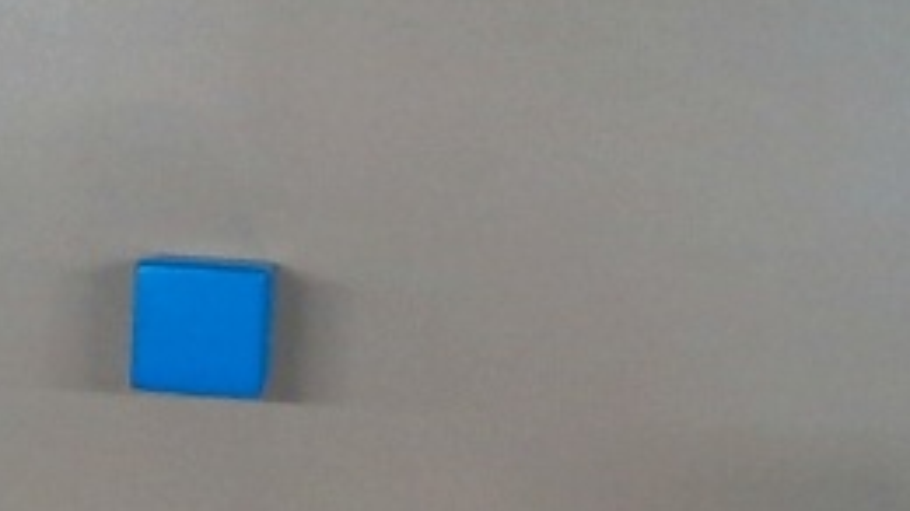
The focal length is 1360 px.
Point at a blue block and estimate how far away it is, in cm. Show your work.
Position in the image: (204, 330)
Edge pixels: (136, 323), (272, 330)
Size in pixels = √((272 − 136)² + (330 − 323)²) = 136 px
Physical size ≈ 5.2 cm
Depth = focal length × physical size / size in pixels = 1360 × 5.2 / 136 = 52.0 cm
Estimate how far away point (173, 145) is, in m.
0.552
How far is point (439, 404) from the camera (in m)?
0.567
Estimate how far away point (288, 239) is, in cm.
55.7
